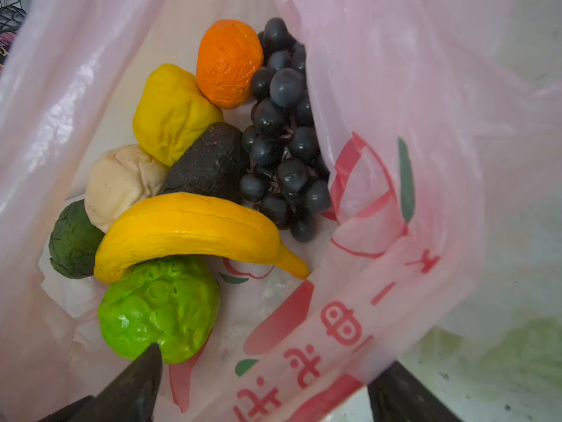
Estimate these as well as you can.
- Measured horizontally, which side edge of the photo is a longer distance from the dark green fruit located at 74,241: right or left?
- Right.
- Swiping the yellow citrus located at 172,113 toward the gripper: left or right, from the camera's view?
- Right.
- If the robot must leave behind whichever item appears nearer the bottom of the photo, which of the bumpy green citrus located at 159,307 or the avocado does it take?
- The avocado.
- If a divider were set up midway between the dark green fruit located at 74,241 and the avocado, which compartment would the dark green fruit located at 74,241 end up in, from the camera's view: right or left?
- Left.
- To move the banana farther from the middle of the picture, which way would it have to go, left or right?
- Left.
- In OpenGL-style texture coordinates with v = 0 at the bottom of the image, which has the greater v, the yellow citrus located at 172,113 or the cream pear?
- The yellow citrus.
